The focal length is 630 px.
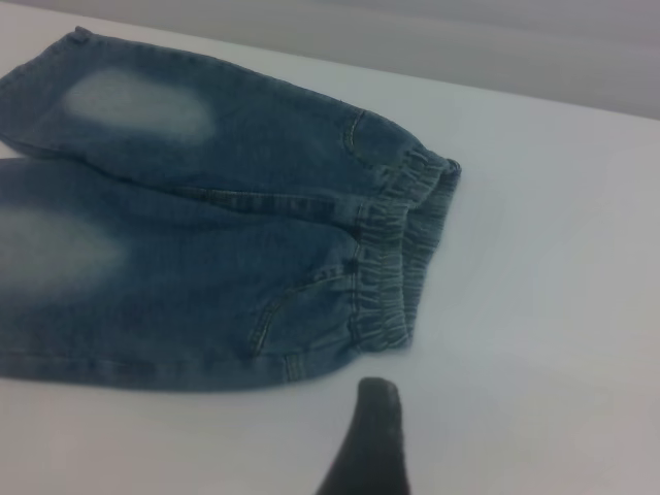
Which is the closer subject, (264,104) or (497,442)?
(497,442)

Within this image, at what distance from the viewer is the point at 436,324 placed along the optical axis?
1.770ft

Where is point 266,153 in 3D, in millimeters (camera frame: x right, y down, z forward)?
(-59, -100, 628)

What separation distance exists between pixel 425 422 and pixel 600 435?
13.1 cm

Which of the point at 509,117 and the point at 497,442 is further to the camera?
the point at 509,117

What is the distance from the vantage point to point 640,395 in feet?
1.64

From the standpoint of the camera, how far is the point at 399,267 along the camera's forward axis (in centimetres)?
55.9

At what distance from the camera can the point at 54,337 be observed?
50.7cm

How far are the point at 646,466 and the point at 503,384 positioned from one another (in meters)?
0.11

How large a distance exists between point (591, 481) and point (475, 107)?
429 mm

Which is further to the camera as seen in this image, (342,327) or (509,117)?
(509,117)

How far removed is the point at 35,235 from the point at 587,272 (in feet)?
1.63

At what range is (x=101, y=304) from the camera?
1.699ft

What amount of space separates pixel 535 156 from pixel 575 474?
343mm

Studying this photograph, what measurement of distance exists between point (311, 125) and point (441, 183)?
14.6 centimetres

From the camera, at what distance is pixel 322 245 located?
1.832 ft

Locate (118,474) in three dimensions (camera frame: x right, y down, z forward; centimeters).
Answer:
(-15.0, 16.1, 45.9)

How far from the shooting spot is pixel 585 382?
0.51 meters

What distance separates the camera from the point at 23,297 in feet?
1.71

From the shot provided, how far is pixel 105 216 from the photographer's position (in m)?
0.58

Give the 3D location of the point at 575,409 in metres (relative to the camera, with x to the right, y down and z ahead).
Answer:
(0.194, 0.122, 0.491)
